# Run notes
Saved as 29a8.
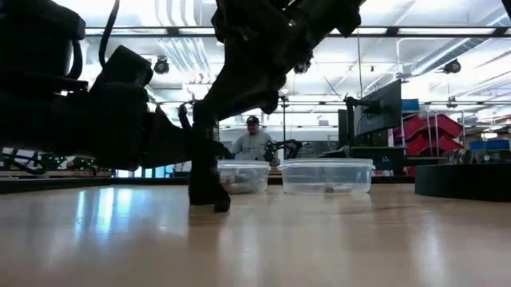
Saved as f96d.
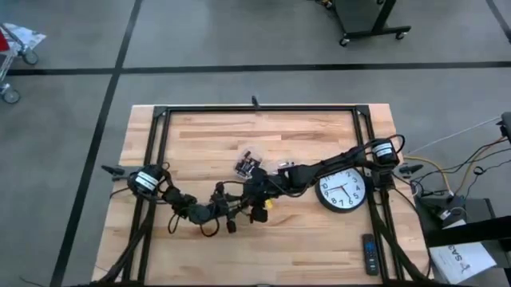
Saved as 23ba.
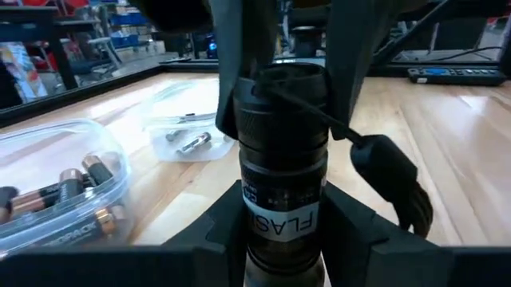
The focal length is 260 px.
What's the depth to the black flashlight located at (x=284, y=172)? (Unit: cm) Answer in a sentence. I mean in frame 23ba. Along the camera's viewing axis, the black flashlight located at (x=284, y=172) is 7.3 centimetres out.
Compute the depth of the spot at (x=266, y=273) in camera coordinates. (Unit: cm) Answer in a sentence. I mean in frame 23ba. Relative to the camera, the spot at (x=266, y=273) sits at a depth of 8.6 centimetres.
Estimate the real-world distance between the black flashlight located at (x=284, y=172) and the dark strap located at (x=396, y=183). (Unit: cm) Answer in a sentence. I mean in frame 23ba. The direct distance between the black flashlight located at (x=284, y=172) and the dark strap located at (x=396, y=183) works out to 2.9 centimetres.
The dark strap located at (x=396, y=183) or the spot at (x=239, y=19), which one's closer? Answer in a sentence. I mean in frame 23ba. Between the spot at (x=239, y=19) and the dark strap located at (x=396, y=183), the one that comes first in depth is the dark strap located at (x=396, y=183).
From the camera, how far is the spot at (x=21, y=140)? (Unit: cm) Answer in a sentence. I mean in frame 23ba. The image puts the spot at (x=21, y=140) at a depth of 30.9 centimetres.
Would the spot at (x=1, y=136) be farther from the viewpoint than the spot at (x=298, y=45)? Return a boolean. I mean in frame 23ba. False
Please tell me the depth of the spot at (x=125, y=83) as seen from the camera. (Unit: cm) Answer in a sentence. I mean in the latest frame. The spot at (x=125, y=83) is at a depth of 54.2 centimetres.
